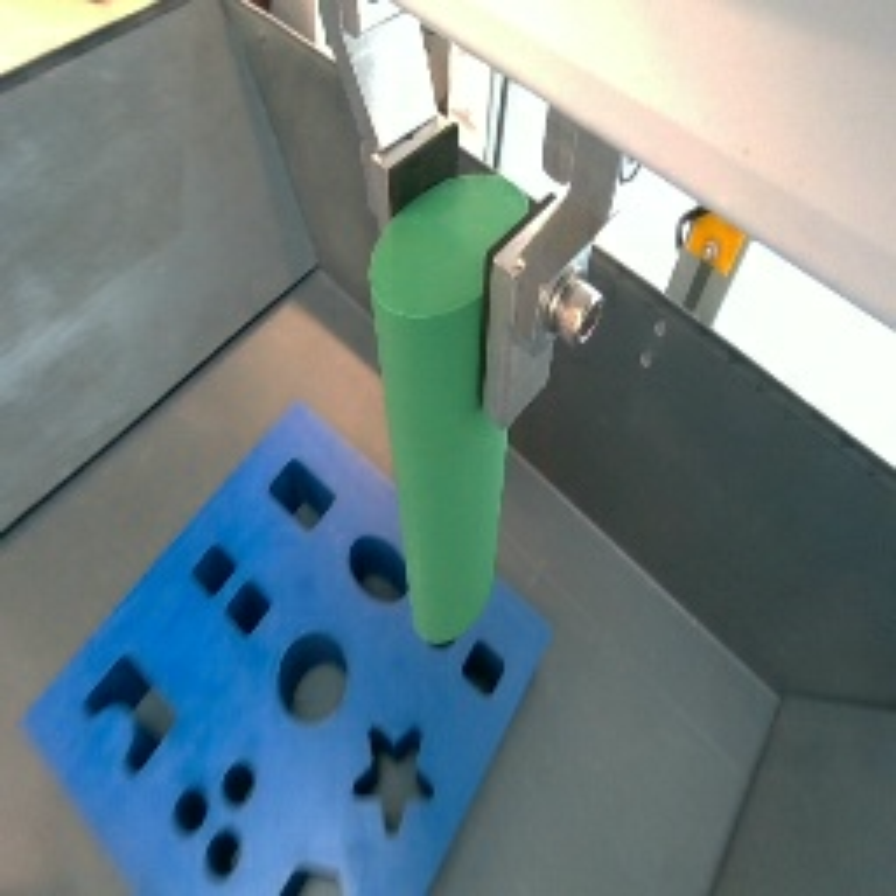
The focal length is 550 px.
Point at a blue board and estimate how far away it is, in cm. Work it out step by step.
Position in the image: (264, 715)
Opposite edges: (143, 581), (447, 850)
Size in the image = √((447 - 143)² + (850 - 581)²) = 406 px
Physical size ≈ 22.8 cm
Depth = focal length · physical size / size in the image = 550 · 22.8 / 406 = 30.9 cm
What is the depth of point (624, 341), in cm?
37.8
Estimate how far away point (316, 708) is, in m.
0.37
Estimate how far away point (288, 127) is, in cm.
50.7
